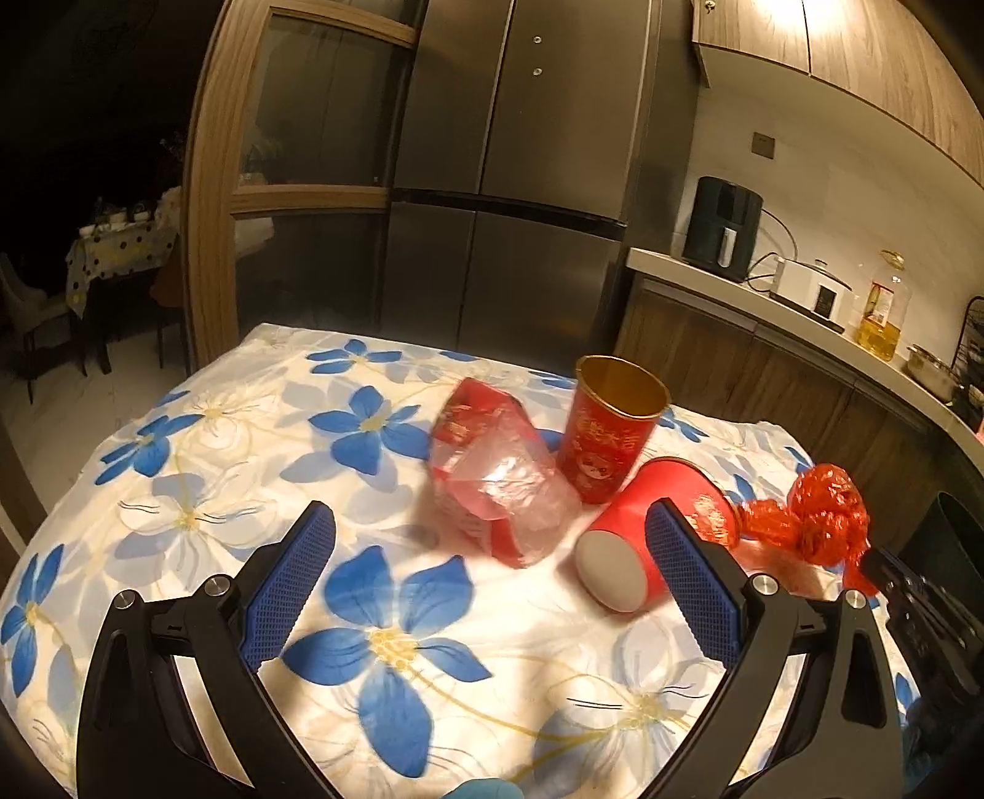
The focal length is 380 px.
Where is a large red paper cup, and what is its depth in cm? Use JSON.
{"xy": [626, 423], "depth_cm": 20.3}
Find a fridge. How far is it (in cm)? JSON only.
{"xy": [524, 148], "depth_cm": 73.2}
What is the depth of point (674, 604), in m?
0.178
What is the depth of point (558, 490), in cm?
19.7
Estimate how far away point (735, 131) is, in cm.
88.0
